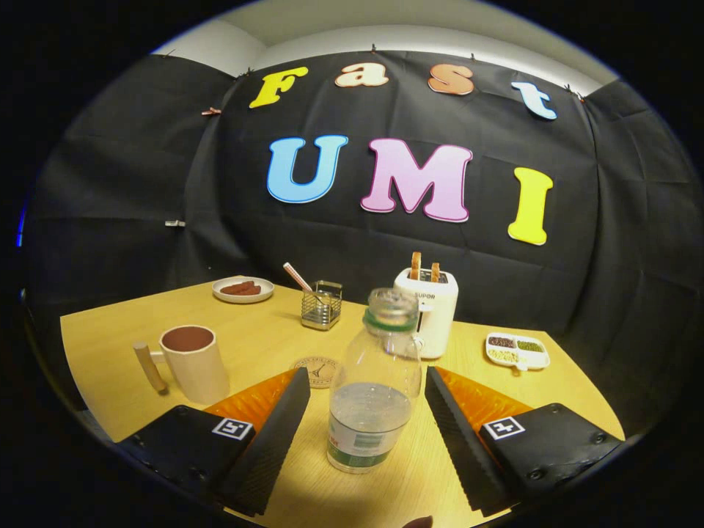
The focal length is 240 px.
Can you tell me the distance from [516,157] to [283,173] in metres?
0.852

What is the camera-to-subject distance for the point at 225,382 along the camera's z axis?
25.3 centimetres

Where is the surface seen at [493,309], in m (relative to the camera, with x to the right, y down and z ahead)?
(0.478, 0.176, 0.699)

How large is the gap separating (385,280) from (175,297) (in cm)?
68.6

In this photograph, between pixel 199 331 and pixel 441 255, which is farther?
pixel 441 255

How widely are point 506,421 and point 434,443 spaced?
0.227m

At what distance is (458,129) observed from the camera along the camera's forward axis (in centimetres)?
65.1

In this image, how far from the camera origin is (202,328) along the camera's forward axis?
27.2 cm

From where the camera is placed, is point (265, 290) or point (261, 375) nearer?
point (261, 375)

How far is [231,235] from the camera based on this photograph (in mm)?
951

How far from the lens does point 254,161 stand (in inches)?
34.09

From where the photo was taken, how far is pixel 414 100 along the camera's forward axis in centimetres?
67.3

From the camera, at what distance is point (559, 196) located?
0.577m

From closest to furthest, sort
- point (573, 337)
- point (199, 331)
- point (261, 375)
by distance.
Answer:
point (199, 331)
point (261, 375)
point (573, 337)

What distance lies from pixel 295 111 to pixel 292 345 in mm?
993

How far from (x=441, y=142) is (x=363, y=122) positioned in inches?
11.62

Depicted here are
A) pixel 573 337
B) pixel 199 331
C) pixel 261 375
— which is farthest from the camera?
pixel 573 337

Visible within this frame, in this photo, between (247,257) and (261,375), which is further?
(247,257)

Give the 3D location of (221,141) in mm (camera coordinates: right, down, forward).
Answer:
(-656, -692, 909)

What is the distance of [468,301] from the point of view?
72.0 cm

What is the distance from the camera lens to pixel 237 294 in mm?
647

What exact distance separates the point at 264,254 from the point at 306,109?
708 millimetres

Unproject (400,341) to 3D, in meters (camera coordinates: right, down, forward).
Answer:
(0.028, 0.053, 0.136)
